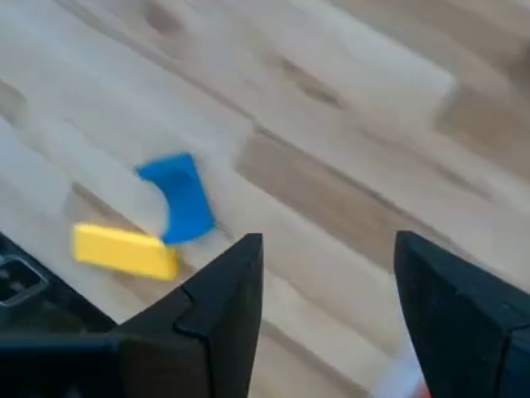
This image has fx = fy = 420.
The blue arch block is at a depth of 31.2 cm.
To be in line with the yellow bar, the fingertips should slide 14.4 cm to the left.
Ignoring sideways offset, the yellow bar is ahead of the fingertips along the gripper's axis by 19.6 cm.
In the photo, the blue arch block is found to the left of the gripper.
From the hand camera's perspective, the yellow bar is offset from the gripper centerline by 11.8 cm down.
